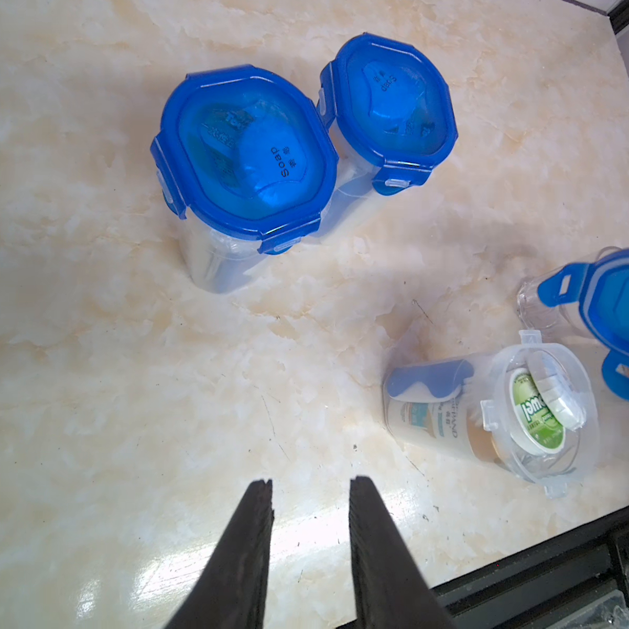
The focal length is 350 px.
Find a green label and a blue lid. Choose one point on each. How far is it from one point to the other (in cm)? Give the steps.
Green label: pixel (545, 431), depth: about 19.7 cm
Blue lid: pixel (241, 149), depth: about 16.4 cm
Difference in the image plane: about 21.2 cm
Depth difference = 19.7 - 16.4 = 3.3 cm
Distance = sqrt(difference in the image plane^2 + depth difference^2) = sqrt(21.2^2 + 3.3^2) = 21.5 cm
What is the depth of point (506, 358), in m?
0.213
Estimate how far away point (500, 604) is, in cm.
31.8
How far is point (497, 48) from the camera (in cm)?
49.3
